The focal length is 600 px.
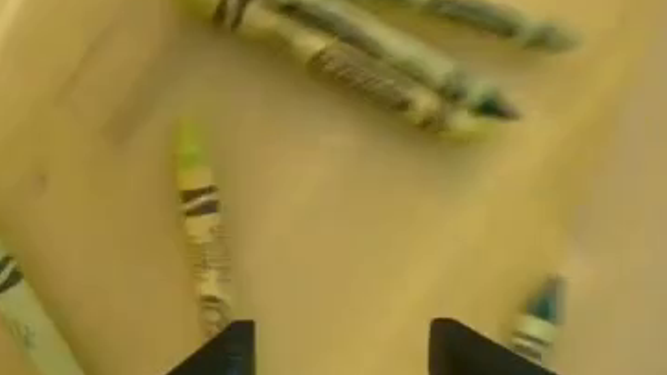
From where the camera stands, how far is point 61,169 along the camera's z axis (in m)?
0.135

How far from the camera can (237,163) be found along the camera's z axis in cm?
15.0

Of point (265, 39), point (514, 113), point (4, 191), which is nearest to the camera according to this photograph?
point (4, 191)

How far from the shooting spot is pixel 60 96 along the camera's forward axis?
13.5 centimetres

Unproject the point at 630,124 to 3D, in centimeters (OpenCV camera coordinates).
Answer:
(9.4, -1.9, 19.8)

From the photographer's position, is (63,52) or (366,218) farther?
(366,218)

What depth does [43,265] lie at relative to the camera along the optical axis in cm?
13.3

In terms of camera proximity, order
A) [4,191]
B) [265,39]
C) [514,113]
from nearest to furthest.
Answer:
[4,191] → [265,39] → [514,113]

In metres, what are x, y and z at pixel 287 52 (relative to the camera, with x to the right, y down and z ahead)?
(-0.012, -0.034, 0.154)

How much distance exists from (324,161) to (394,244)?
0.031 metres

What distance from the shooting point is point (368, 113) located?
164 millimetres

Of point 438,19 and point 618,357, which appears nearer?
point 438,19

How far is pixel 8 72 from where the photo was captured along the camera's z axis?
131mm

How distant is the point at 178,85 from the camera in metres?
0.145

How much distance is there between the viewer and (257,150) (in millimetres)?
152

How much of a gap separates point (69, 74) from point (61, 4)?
0.016 meters

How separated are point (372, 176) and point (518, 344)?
0.070 m

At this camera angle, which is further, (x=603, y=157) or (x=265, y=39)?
(x=603, y=157)

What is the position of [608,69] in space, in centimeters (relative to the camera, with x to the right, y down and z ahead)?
(8.5, -3.6, 19.4)

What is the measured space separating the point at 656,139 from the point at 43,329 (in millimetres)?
192

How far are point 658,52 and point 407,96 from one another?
9.4 cm

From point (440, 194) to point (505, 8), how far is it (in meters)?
0.057

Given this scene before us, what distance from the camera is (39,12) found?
13.3 cm
